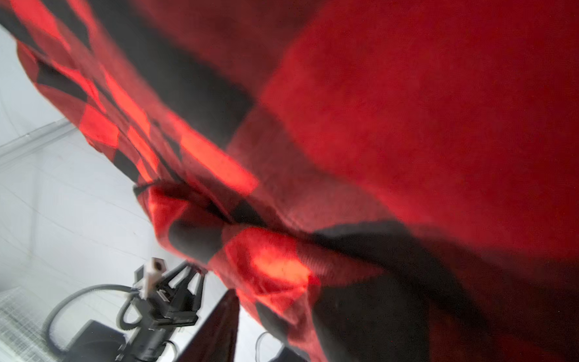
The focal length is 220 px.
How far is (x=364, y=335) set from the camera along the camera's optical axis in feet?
0.221

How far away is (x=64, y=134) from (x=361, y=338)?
878 mm

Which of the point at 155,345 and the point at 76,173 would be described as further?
the point at 76,173

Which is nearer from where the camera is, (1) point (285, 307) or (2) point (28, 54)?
(1) point (285, 307)

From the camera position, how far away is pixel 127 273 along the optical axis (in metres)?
0.619

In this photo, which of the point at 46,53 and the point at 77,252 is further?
the point at 77,252

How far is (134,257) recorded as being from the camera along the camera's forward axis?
631 mm

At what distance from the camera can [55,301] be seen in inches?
21.82

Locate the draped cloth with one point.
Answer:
(275, 267)

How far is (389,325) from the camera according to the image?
0.214 feet

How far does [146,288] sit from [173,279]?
49mm

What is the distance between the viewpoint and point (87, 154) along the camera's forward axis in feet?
2.066

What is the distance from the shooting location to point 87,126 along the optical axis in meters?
0.258

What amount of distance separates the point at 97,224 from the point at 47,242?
0.107 metres

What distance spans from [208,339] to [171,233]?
8.1 centimetres

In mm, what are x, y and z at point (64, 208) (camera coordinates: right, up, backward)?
(-614, -70, -591)

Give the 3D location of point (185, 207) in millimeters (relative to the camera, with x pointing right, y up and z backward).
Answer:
(-69, -17, -145)

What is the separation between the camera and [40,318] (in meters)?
0.536
